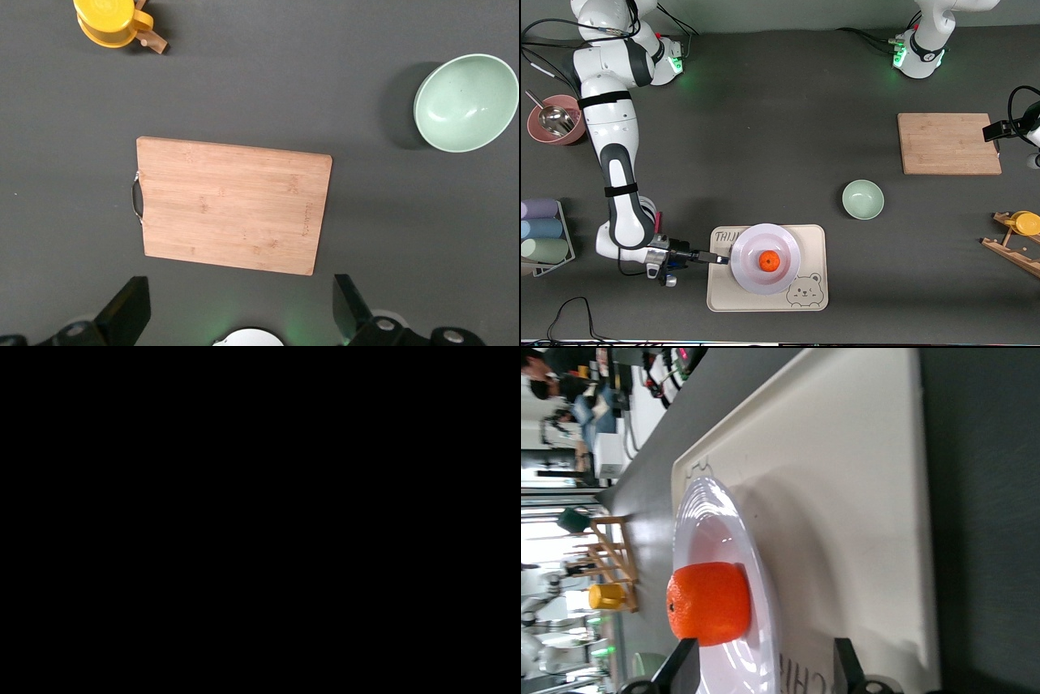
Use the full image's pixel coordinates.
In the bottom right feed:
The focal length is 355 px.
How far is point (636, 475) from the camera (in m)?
0.752
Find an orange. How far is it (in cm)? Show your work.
Position in the image: (710, 603)
Edges: (704, 563), (714, 645)
Apparent span = √((714 − 704)² + (645 − 563)²) = 83 px
Physical span ≈ 6.4 cm
Distance = focal length × physical span / apparent span = 355 × 6.4 / 83 = 27.4 cm
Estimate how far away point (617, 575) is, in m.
0.984
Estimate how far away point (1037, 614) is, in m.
0.105
